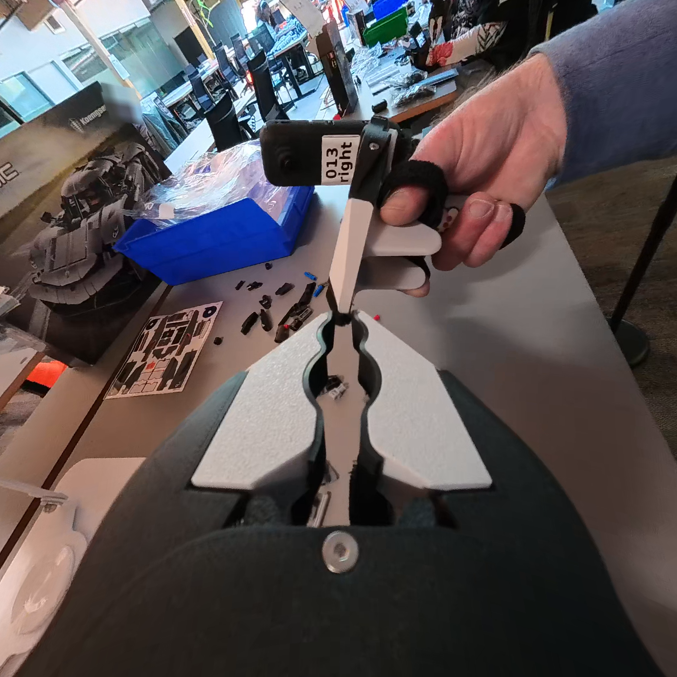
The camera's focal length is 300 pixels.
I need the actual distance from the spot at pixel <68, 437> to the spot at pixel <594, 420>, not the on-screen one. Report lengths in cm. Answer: approximately 57.7 centimetres
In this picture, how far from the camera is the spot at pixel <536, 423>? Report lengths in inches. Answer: approximately 7.8 inches
